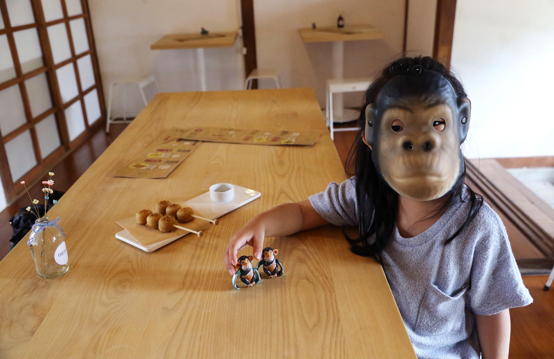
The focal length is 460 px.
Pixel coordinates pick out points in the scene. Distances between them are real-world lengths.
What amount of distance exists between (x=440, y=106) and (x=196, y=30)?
4.22 m

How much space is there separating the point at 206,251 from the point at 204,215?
0.54ft

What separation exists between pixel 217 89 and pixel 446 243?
422 centimetres

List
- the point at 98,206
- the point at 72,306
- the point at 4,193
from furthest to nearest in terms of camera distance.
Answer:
the point at 4,193, the point at 98,206, the point at 72,306

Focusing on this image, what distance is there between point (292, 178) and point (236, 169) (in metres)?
0.21

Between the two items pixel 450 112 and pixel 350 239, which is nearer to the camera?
pixel 450 112

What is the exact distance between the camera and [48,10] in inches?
148

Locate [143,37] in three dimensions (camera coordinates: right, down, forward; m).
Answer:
(-1.35, -1.44, 4.65)

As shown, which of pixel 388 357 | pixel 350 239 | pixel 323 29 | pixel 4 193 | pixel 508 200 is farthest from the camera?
pixel 323 29

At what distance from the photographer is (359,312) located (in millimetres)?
799

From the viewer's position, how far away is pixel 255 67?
4.74 metres

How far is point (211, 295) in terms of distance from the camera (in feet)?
2.81

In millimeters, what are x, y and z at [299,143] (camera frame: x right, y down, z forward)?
(83, -129, 1659)

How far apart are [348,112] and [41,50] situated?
270cm

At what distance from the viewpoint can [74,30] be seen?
4.27 m

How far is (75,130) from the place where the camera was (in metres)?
4.14

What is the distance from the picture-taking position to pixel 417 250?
3.04 ft

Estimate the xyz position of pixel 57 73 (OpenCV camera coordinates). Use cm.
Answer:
(-183, -88, 381)

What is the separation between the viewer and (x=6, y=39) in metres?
3.10

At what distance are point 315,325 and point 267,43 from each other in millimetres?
4209

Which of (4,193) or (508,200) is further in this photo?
(4,193)

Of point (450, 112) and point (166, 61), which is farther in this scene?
point (166, 61)

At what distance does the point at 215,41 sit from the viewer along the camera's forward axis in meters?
3.99
